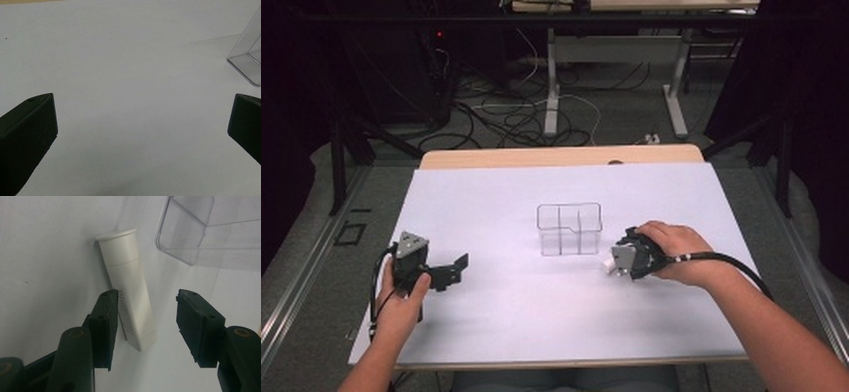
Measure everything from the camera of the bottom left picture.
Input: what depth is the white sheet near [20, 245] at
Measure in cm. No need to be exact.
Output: The white sheet near [20, 245] lies at roughly 10 centimeters from the camera.
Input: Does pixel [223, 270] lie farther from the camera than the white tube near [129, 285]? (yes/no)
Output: yes
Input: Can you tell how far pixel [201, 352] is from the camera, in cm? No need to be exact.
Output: In camera coordinates, pixel [201, 352] has a depth of 7 centimeters.
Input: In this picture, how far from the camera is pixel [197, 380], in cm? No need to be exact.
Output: From where the picture was taken, pixel [197, 380] is about 23 centimeters away.
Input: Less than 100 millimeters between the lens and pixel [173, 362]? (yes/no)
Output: no
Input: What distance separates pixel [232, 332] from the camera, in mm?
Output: Pixel [232, 332] has a depth from the camera of 67 millimeters.
